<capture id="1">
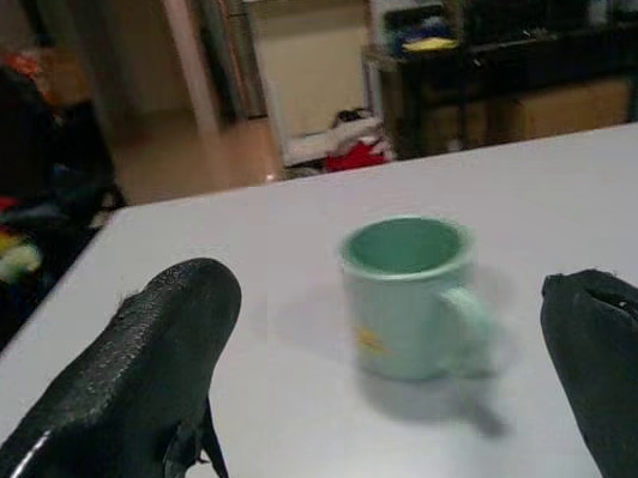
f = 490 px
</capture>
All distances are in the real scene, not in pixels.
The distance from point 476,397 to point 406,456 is 6 centimetres.
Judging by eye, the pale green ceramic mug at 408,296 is 28 centimetres from the camera.
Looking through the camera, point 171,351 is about 7 centimetres away.
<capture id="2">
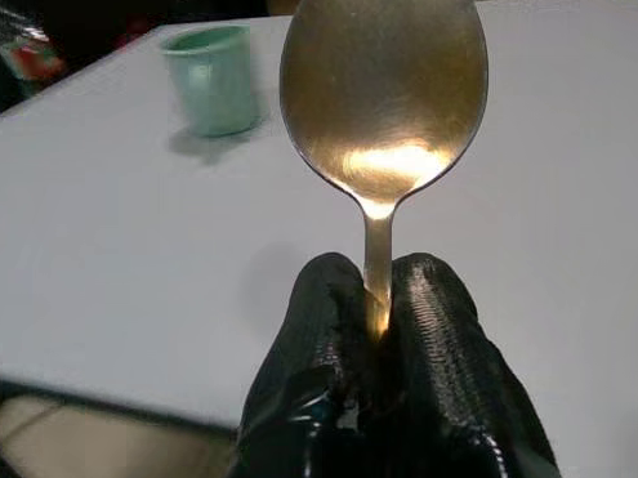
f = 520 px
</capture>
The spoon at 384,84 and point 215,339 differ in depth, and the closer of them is the spoon at 384,84.
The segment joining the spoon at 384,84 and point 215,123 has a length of 36 centimetres.
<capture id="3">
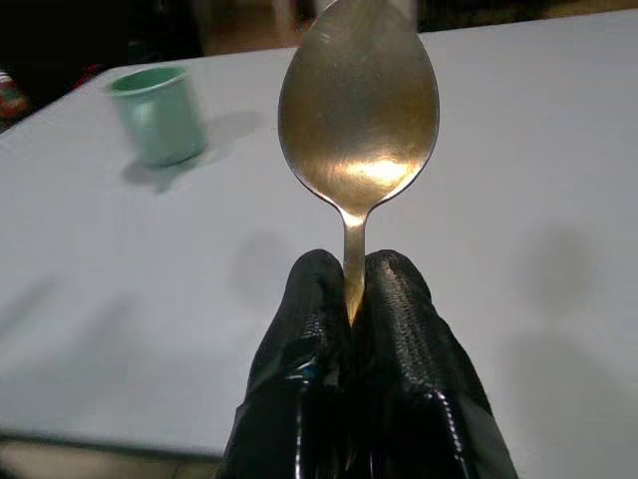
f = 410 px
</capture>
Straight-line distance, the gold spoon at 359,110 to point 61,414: 22 centimetres.
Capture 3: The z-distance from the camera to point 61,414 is 21 centimetres.
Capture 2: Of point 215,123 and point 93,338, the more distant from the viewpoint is point 215,123.
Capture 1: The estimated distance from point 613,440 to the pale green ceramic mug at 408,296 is 20 centimetres.
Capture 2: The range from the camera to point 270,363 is 7 centimetres.
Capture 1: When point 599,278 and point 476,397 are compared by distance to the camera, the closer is point 599,278.
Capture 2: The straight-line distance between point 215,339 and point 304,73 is 19 centimetres.
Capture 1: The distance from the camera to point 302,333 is 36 centimetres.
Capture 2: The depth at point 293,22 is 12 centimetres.
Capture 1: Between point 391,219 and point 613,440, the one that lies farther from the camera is point 391,219.
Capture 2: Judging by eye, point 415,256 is 11 centimetres from the camera.
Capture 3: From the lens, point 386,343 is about 7 centimetres away.
